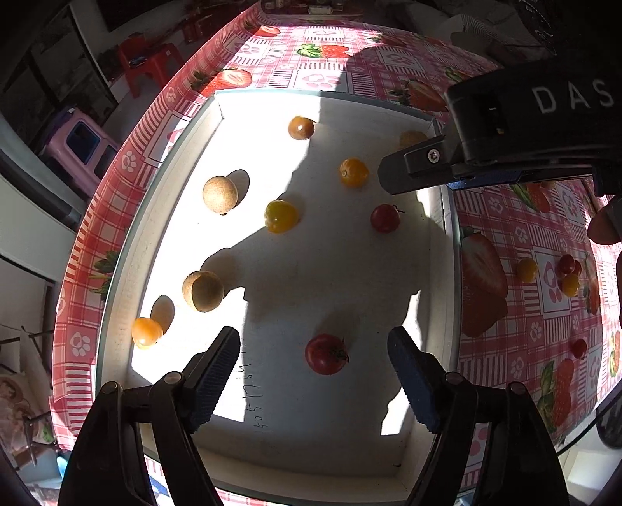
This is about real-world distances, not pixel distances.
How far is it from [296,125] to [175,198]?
0.116 meters

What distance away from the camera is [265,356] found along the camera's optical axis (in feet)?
0.440

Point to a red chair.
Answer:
[148,66]

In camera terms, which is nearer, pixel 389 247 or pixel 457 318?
pixel 457 318

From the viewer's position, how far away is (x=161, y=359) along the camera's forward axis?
13.0 cm

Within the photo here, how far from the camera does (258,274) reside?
5.91 inches

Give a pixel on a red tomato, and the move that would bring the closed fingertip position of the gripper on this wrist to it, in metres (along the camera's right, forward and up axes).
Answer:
(325, 354), offset (0.007, -0.010, -0.012)

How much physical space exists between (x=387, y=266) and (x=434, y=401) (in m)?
0.102

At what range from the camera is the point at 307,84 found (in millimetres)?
228

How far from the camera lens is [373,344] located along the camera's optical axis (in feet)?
0.452

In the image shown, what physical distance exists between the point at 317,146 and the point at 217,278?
0.135 metres

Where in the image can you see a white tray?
(117, 280)

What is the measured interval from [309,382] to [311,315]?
4.1 centimetres

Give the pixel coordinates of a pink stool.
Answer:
(82, 144)

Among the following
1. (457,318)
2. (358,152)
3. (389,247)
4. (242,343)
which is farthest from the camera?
(358,152)

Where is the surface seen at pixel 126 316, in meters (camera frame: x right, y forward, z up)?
(-0.130, 0.127, -0.035)

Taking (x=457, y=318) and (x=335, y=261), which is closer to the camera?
(x=457, y=318)

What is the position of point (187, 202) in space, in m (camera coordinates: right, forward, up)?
(-0.100, 0.168, 0.051)

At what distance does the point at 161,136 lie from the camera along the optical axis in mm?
174

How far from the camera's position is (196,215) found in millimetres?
164

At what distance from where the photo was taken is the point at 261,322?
0.461ft
